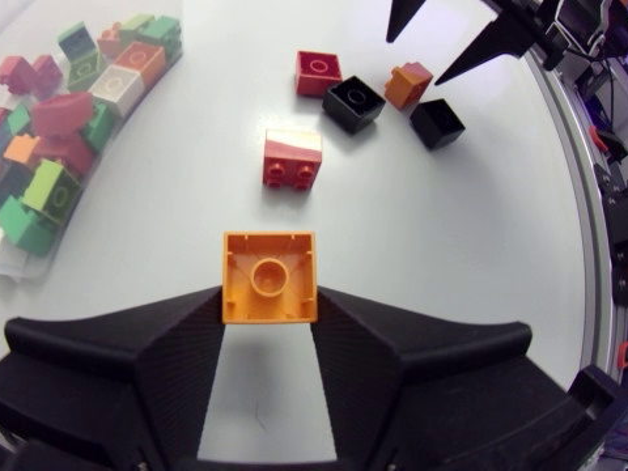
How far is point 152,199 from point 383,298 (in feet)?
0.503

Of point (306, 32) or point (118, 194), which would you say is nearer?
point (118, 194)

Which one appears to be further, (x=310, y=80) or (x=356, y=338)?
(x=310, y=80)

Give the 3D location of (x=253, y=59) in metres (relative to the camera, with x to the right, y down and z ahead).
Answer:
(-0.047, -0.147, 0.212)

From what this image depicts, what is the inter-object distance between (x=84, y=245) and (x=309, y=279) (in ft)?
0.481

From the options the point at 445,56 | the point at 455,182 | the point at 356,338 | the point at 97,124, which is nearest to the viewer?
the point at 356,338

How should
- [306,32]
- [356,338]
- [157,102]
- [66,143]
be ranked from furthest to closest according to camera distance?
[306,32] > [157,102] > [66,143] > [356,338]

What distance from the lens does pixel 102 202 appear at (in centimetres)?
15.4

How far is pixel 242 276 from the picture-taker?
0.334 feet

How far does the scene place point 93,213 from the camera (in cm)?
15.1

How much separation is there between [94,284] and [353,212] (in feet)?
0.545

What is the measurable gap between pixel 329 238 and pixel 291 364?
0.075 metres

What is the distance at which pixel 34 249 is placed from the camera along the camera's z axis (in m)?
0.116

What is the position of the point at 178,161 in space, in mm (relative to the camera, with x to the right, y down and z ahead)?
(-87, -48, 173)

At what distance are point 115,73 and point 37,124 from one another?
68mm

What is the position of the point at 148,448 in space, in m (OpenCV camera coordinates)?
(-0.030, 0.044, 0.041)

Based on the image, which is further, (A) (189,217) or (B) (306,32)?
(B) (306,32)

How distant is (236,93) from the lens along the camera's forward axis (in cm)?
19.8

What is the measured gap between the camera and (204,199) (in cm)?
16.9

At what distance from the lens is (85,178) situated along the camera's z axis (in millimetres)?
150

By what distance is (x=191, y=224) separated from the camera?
16.3 centimetres

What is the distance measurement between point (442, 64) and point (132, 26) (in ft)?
0.958

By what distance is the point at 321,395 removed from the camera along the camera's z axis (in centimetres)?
14.8
